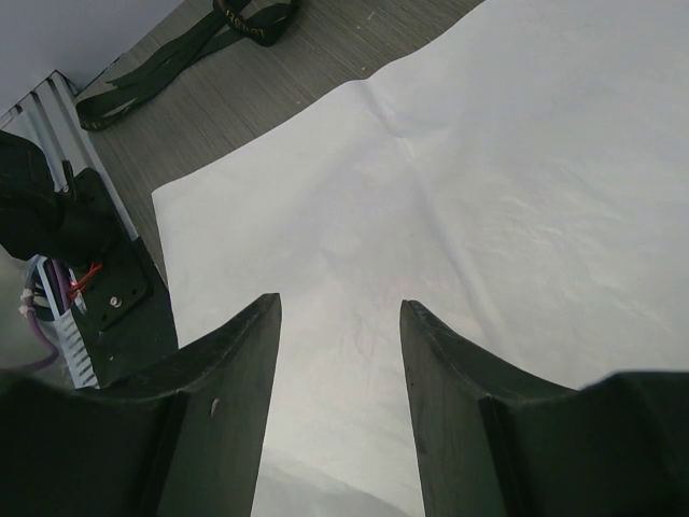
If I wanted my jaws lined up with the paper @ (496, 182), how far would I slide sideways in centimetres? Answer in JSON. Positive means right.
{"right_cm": 12.2}

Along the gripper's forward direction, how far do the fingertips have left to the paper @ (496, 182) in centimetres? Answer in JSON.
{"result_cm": 17.8}

